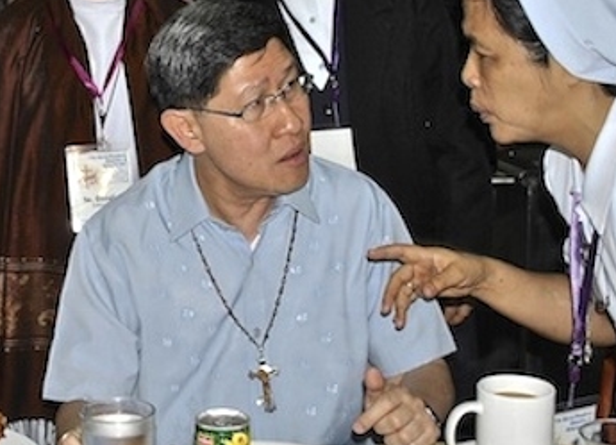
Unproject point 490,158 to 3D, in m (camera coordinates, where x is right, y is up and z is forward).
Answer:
(0.51, 0.18, 3.70)

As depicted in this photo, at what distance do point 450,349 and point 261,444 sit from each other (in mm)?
585

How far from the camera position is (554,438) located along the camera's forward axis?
6.81ft

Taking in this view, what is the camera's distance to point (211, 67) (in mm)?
2375

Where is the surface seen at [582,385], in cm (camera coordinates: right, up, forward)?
(96, -57, 472)

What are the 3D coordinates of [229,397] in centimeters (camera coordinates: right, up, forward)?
(-15, -33, 243)

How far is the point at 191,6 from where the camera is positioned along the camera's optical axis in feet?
7.92

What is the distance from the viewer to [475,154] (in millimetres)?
3499

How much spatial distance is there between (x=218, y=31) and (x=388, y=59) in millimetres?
1054

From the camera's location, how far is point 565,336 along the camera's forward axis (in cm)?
263

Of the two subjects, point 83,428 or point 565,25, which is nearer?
point 83,428

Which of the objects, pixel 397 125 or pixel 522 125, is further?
pixel 397 125

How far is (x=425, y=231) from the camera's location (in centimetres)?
349

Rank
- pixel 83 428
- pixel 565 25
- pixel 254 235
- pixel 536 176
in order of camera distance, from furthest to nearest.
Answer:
pixel 536 176, pixel 254 235, pixel 565 25, pixel 83 428

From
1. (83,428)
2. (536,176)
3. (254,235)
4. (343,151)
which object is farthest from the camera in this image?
(536,176)

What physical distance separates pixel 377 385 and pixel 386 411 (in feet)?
0.42

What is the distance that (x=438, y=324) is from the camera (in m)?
2.52

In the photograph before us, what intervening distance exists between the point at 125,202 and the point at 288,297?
0.37 meters

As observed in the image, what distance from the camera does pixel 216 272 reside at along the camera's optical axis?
246cm

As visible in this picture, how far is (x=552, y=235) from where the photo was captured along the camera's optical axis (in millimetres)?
5301

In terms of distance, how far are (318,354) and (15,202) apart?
4.33 feet

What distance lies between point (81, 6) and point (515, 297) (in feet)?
5.20

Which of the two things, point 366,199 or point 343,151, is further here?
point 343,151
